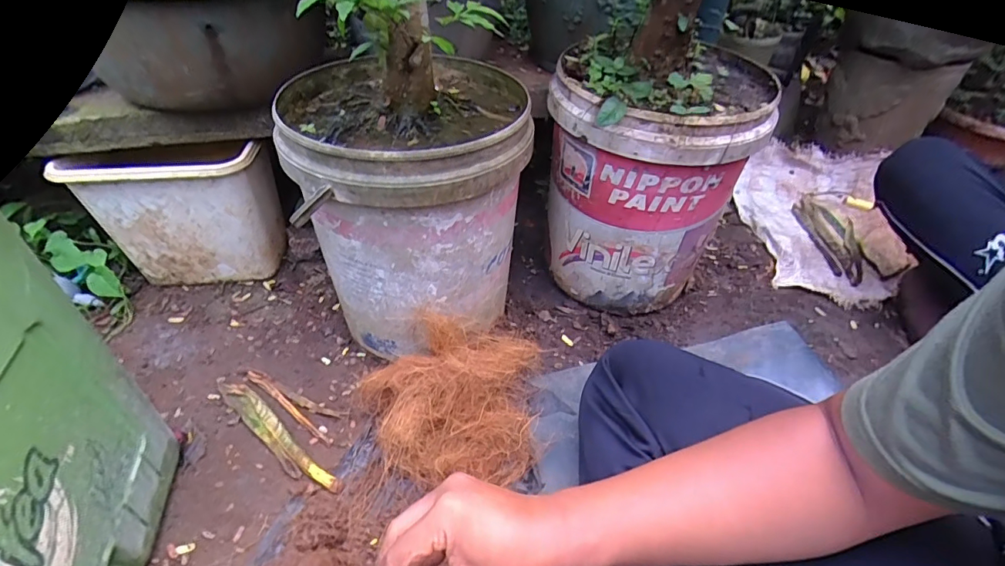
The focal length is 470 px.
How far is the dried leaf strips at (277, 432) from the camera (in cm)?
62.4
